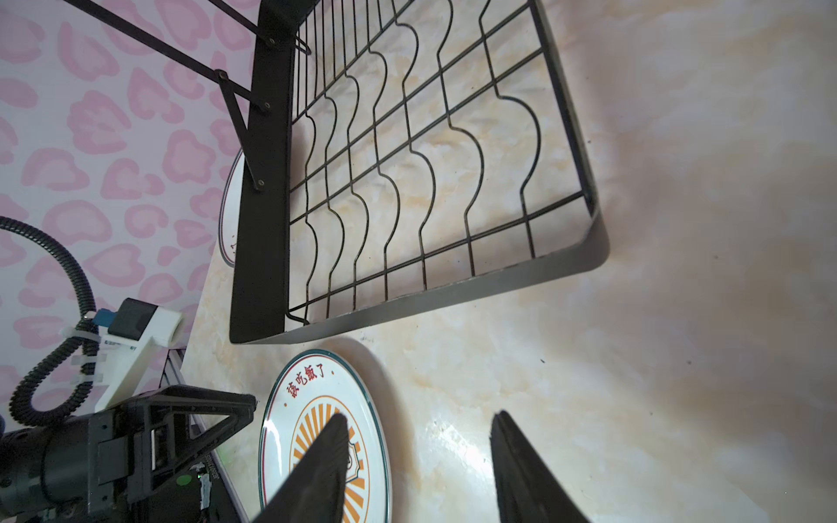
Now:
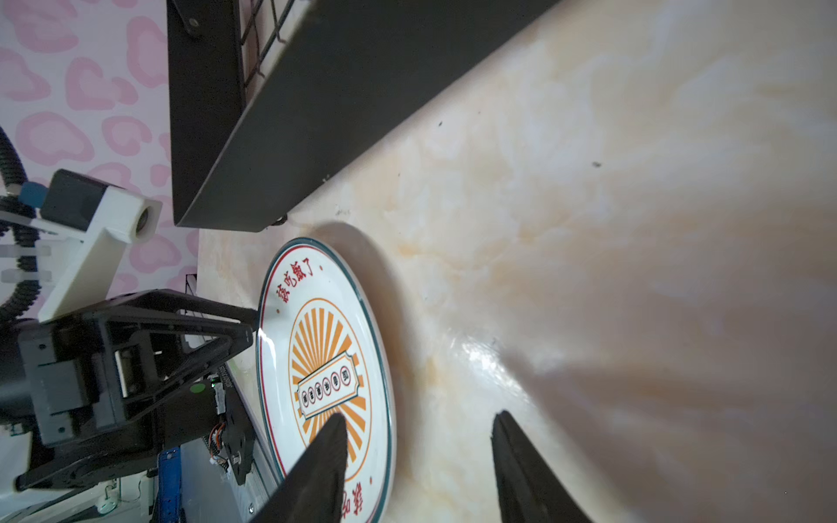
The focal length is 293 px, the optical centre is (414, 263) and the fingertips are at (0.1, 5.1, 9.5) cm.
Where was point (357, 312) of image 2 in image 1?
[364, 410]
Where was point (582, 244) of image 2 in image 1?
[536, 406]
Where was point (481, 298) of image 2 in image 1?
[476, 429]
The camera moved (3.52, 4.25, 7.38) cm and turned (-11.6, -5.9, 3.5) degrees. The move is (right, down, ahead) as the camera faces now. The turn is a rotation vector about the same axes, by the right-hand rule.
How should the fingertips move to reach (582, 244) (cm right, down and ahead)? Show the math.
In image 1: (536, 406)
Lens distortion: small, but non-square pixels can throw off triangulation
Depth ≈ 9.6 cm
Right of the camera = (x − centre x) × depth ÷ focal length = (582 − 414) × 9.6 ÷ 293 = 5.5 cm
Down from the camera = (y − centre y) × depth ÷ focal length = (244 − 263) × 9.6 ÷ 293 = -0.6 cm
Offset = (right, down, depth) − fingertips = (5.5, -0.6, 9.6) − (0.1, 5.1, 9.5) = (5.4, -5.7, 0.1) cm
Between the fingers? no
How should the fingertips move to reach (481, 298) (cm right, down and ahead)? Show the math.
In image 1: (476, 429)
Lens distortion: small, but non-square pixels can throw off triangulation
Depth ≈ 12.3 cm
Right of the camera = (x − centre x) × depth ÷ focal length = (481 − 414) × 12.3 ÷ 293 = 2.8 cm
Down from the camera = (y − centre y) × depth ÷ focal length = (298 − 263) × 12.3 ÷ 293 = 1.5 cm
Offset = (right, down, depth) − fingertips = (2.8, 1.5, 12.3) − (0.1, 5.1, 9.5) = (2.7, -3.6, 2.8) cm
Between the fingers? no
